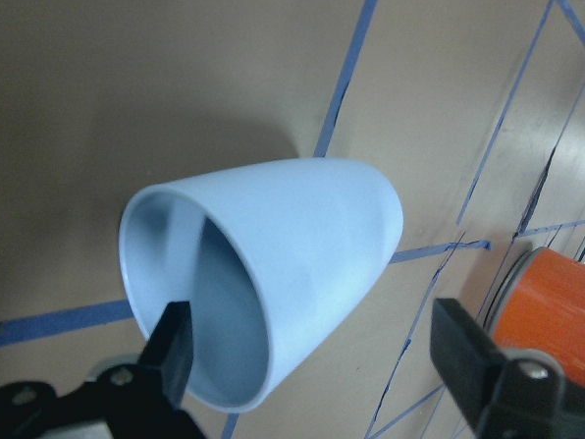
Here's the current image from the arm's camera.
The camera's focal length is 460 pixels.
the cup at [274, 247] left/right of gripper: Left
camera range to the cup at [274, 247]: 135 millimeters
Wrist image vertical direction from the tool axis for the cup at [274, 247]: Up
